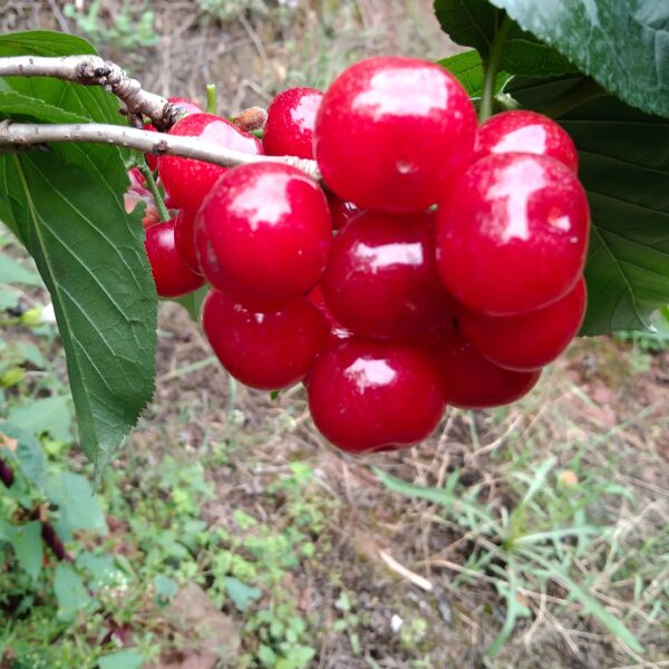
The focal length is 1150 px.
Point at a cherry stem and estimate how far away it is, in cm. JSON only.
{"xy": [492, 70], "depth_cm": 20.0}
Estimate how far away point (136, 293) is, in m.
0.228
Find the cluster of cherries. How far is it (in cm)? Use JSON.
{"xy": [380, 251], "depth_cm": 17.7}
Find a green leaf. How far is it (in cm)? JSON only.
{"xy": [617, 203], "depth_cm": 22.2}
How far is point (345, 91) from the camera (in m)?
0.170
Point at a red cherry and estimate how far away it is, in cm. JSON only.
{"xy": [513, 234], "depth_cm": 16.5}
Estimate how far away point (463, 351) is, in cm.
19.3
